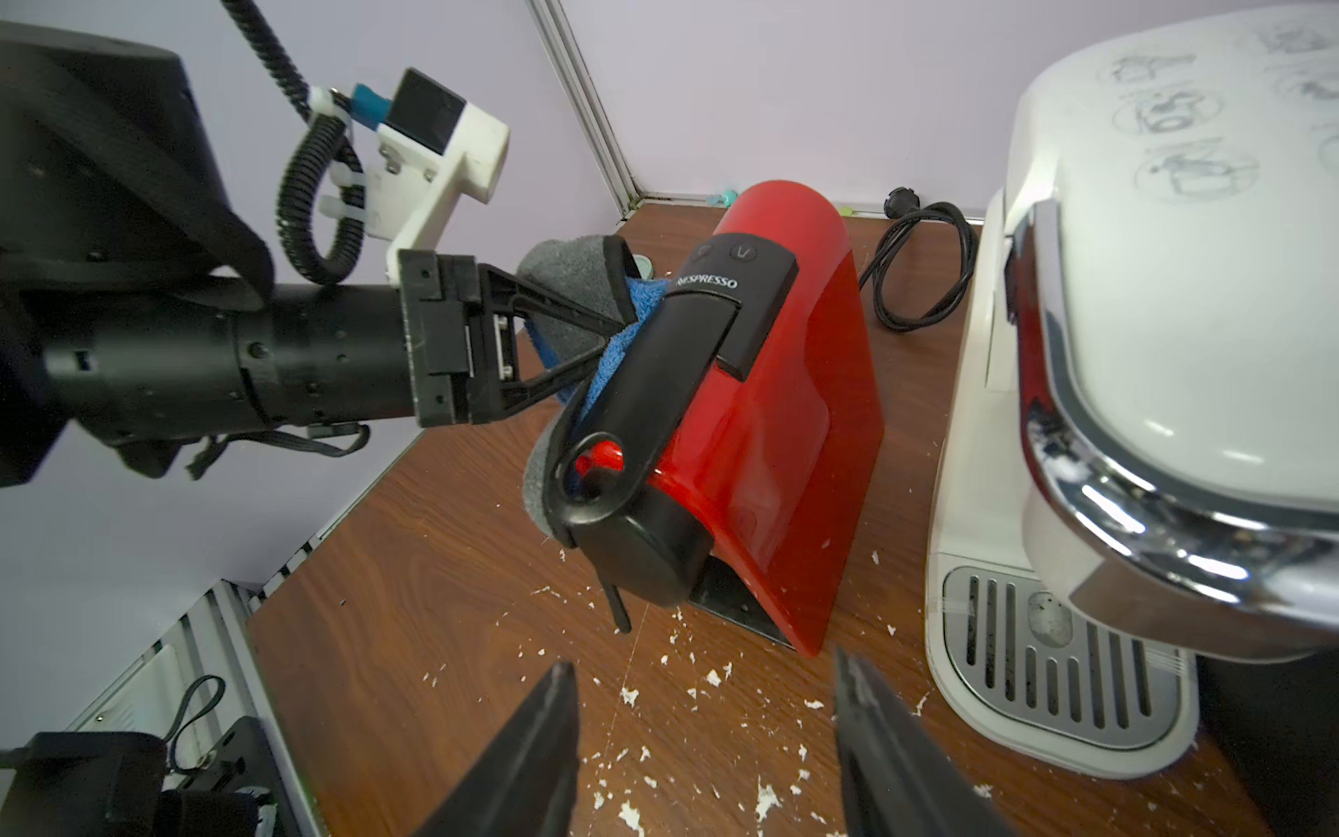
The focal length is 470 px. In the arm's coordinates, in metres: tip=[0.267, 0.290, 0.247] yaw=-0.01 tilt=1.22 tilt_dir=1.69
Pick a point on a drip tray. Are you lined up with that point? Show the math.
Drip tray: pixel (1067, 675)
Going straight down, the gripper lands at: (831, 807)
Error right in the picture ≈ 0.128 m
Error up in the picture ≈ 0.045 m
Picture right, in the arm's axes = (cos(yaw), sin(yaw)) = (cos(-0.01), sin(-0.01)) = (1.000, -0.010)
Picture up, in the arm's axes = (-sin(yaw), cos(yaw)) = (0.010, 1.000)
Move = error right × picture right + error up × picture up = 0.128 × (1.000, -0.010) + 0.045 × (0.010, 1.000) = (0.128, 0.044) m
New position = tip + move = (0.267, 0.290) + (0.128, 0.044) = (0.395, 0.334) m
Distance to move = √(0.128² + 0.044²) = 0.135 m
Lined up (within 0.02 m)? 0.135 ≥ 0.02, so no
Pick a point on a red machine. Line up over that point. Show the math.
Red machine: pixel (708, 478)
Going straight down, the gripper lands at: (831, 807)
Error right in the picture ≈ -0.007 m
Error up in the picture ≈ 0.078 m
Picture right, in the arm's axes = (cos(yaw), sin(yaw)) = (cos(-0.01), sin(-0.01)) = (1.000, -0.010)
Picture up, in the arm's axes = (-sin(yaw), cos(yaw)) = (0.010, 1.000)
Move = error right × picture right + error up × picture up = -0.007 × (1.000, -0.010) + 0.078 × (0.010, 1.000) = (-0.006, 0.078) m
New position = tip + move = (0.267, 0.290) + (-0.006, 0.078) = (0.261, 0.368) m
Distance to move = √((-0.006)² + 0.078²) = 0.078 m
Already lined up (within 0.02 m)? 0.078 ≥ 0.02, so no
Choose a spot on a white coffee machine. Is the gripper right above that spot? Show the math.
White coffee machine: pixel (1137, 533)
Going straight down, the gripper lands at: (831, 807)
Error right in the picture ≈ 0.092 m
Error up in the picture ≈ 0.023 m
Picture right, in the arm's axes = (cos(yaw), sin(yaw)) = (cos(-0.01), sin(-0.01)) = (1.000, -0.010)
Picture up, in the arm's axes = (-sin(yaw), cos(yaw)) = (0.010, 1.000)
Move = error right × picture right + error up × picture up = 0.092 × (1.000, -0.010) + 0.023 × (0.010, 1.000) = (0.092, 0.022) m
New position = tip + move = (0.267, 0.290) + (0.092, 0.022) = (0.359, 0.312) m
Distance to move = √(0.092² + 0.022²) = 0.095 m
Lined up (within 0.02 m)? 0.095 ≥ 0.02, so no
